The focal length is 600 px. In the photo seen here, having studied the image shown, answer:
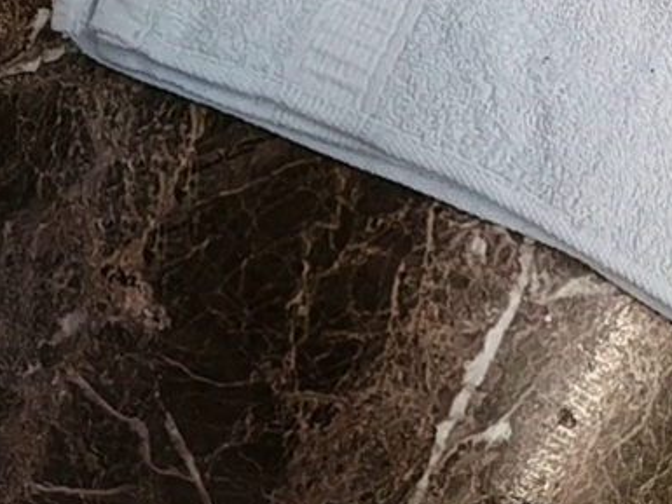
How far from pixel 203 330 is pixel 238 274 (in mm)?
19

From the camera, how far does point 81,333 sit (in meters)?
0.17

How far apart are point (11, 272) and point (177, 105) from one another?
0.245 ft

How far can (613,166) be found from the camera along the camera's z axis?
0.463 ft

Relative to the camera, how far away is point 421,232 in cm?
16.1

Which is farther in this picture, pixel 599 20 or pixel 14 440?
pixel 14 440

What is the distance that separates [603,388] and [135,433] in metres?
0.14

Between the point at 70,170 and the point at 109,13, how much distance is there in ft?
0.16

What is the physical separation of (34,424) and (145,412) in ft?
0.13

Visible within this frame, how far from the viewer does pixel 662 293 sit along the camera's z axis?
0.14 meters

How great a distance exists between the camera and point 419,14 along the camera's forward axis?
0.15m

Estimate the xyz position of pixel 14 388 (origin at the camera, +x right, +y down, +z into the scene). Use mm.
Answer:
(-101, 44, 168)

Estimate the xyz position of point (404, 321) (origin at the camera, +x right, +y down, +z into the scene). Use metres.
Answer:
(0.019, 0.019, 0.161)

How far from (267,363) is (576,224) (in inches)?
3.55

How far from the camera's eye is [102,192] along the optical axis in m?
0.17

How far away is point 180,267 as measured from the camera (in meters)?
0.17

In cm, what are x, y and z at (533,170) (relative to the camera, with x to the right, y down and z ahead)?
(5.0, -2.0, 14.4)

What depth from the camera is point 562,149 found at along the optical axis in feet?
0.47

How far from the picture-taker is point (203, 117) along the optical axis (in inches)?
6.46

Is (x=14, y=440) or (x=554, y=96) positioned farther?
(x=14, y=440)
